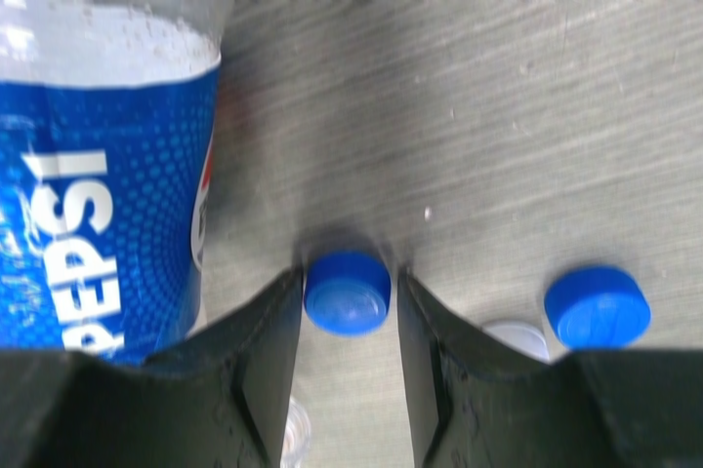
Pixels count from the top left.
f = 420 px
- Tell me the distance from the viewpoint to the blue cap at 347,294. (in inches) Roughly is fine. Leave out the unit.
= 5
